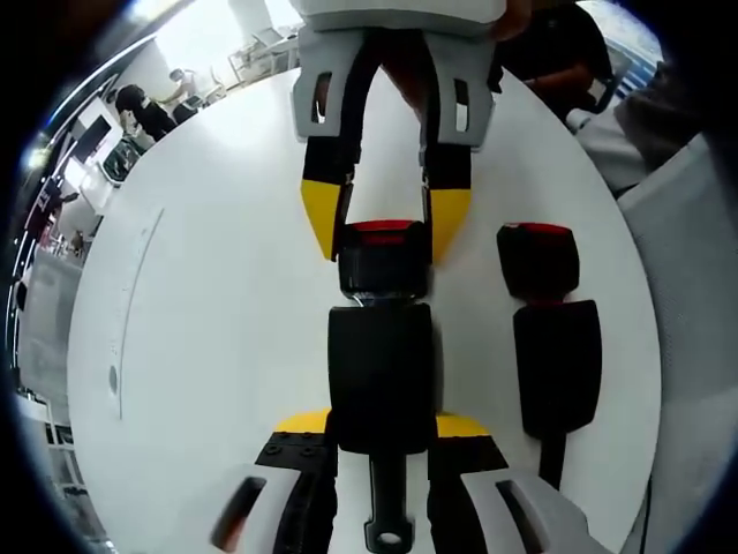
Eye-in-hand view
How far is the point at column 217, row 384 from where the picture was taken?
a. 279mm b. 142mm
b
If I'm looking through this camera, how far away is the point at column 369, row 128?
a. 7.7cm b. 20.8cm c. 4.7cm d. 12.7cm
b
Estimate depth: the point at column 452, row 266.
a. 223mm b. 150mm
b
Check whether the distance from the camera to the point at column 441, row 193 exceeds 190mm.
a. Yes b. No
b
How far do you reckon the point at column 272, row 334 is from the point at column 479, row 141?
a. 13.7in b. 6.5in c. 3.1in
b
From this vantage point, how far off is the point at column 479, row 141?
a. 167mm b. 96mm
b
